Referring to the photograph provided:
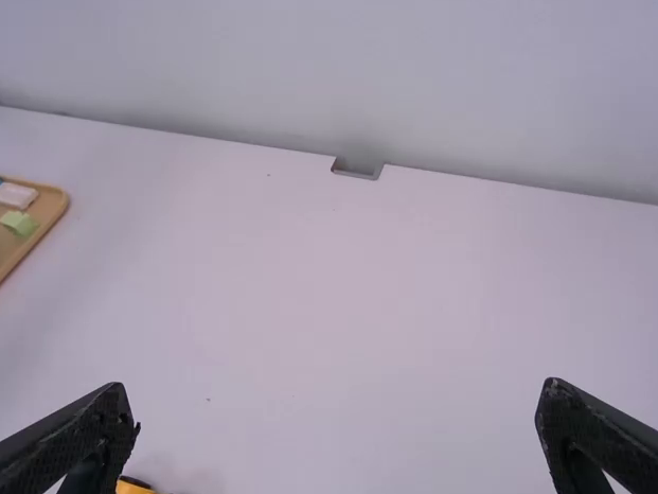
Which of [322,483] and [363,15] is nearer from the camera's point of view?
[322,483]

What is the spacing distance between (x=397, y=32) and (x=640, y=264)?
336mm

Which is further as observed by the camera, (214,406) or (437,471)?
(214,406)

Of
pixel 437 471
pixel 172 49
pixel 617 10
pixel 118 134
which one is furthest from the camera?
pixel 118 134

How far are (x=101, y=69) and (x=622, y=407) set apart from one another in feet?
2.50

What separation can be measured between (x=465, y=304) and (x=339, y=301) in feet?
0.41

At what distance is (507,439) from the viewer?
1.078 feet

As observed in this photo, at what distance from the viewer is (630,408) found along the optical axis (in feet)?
1.08

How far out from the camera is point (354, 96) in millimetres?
505

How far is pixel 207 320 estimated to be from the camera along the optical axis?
1.421 ft

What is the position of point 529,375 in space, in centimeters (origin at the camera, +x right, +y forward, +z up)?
(17.4, 35.5, -11.2)

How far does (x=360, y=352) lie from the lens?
390 millimetres

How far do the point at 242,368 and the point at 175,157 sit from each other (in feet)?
1.15

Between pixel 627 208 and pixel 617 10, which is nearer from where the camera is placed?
pixel 617 10

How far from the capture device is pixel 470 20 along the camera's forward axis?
1.290ft

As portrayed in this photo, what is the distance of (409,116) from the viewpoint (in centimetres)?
49.8

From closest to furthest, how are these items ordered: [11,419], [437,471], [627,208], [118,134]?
[437,471], [11,419], [627,208], [118,134]

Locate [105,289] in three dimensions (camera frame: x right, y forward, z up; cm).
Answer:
(-25.6, 47.5, -4.9)

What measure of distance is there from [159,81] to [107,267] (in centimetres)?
28.5

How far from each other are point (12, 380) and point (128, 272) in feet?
0.50

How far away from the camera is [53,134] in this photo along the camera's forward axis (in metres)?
0.69

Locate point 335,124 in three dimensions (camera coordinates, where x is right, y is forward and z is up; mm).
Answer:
(8, 549, 161)

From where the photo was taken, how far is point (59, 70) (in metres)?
0.66
